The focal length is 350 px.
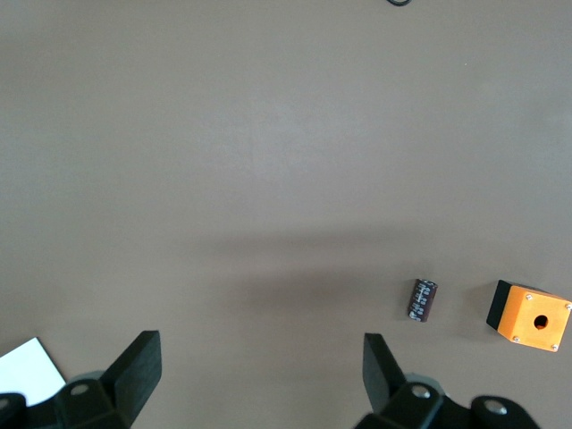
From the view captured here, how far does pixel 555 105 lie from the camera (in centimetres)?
52.6

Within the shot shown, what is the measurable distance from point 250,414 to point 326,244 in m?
0.319

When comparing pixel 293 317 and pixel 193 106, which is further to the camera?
pixel 293 317

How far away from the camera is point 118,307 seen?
0.565 m

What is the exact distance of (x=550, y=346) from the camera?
50.2cm

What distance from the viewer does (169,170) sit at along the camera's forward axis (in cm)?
54.0

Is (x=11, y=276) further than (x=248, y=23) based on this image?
Yes

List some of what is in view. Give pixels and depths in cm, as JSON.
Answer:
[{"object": "small black cylinder", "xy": [423, 299], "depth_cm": 53.4}]

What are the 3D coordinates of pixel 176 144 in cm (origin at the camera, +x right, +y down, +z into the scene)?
(-17.4, -11.1, 53.6)

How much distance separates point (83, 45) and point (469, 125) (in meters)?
0.604

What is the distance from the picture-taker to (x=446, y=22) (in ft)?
1.686

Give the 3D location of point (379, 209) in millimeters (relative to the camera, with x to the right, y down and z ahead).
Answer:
(143, -10, 545)

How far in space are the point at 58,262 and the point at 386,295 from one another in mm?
536

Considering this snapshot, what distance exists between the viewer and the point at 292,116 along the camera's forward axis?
0.530 meters

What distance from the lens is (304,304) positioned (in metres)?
0.562

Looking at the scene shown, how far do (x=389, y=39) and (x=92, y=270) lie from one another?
59.0 centimetres

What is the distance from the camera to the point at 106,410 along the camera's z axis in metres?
0.102

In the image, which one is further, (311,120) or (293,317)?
(293,317)
